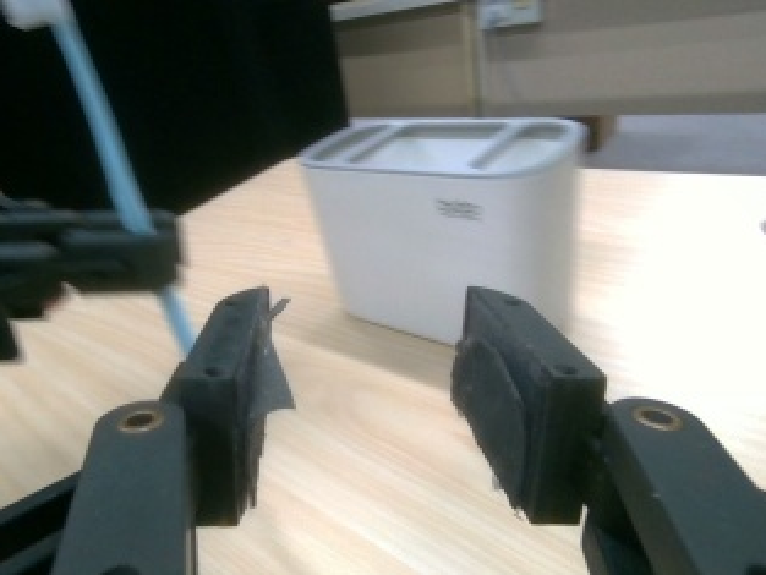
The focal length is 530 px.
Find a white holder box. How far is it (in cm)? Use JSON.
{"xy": [444, 194], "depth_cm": 25.2}
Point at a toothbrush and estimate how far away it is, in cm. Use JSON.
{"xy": [130, 206], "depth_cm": 19.9}
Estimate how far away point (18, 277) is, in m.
0.18
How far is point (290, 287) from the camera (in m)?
0.42
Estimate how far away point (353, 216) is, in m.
0.30
